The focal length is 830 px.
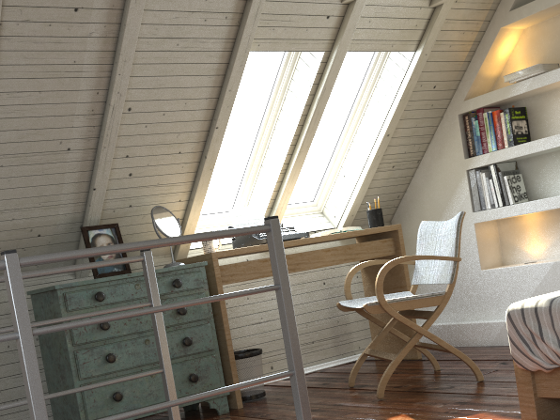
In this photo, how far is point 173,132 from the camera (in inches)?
161

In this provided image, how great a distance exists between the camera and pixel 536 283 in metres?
4.76

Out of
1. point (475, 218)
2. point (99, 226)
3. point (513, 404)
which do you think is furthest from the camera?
point (475, 218)

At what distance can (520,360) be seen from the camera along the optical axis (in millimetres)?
2579

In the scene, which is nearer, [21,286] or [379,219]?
[21,286]

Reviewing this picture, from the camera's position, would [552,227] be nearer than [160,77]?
No

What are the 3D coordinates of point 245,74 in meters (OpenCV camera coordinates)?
(-0.18, -0.70, 4.47)

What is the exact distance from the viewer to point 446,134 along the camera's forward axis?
521 cm

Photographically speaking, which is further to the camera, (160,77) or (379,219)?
(379,219)

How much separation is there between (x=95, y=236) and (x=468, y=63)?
7.98 ft

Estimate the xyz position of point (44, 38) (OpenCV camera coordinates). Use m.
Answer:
(-0.95, -0.69, 3.40)

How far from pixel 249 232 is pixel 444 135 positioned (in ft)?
10.3

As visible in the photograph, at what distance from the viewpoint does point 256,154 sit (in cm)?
480

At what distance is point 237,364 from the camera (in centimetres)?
427

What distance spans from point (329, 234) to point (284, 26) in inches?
55.0

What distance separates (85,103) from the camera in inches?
146

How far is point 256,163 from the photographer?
482 centimetres

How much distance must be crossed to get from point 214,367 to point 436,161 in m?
2.10

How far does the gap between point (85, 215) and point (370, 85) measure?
1.87m

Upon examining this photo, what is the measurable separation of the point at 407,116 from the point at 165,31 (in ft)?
5.97

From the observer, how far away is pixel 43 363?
3878 mm

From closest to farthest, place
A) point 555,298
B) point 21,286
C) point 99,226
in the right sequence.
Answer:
1. point 21,286
2. point 555,298
3. point 99,226

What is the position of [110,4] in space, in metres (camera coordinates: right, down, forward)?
(-0.69, -0.83, 3.48)
